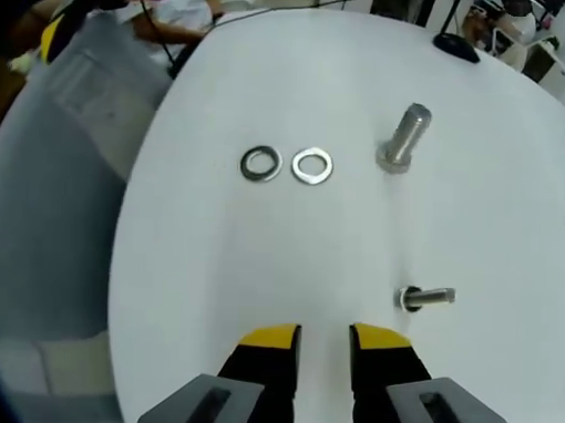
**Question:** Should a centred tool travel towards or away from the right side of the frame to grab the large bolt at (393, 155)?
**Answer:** towards

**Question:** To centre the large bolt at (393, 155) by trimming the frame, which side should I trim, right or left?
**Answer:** left

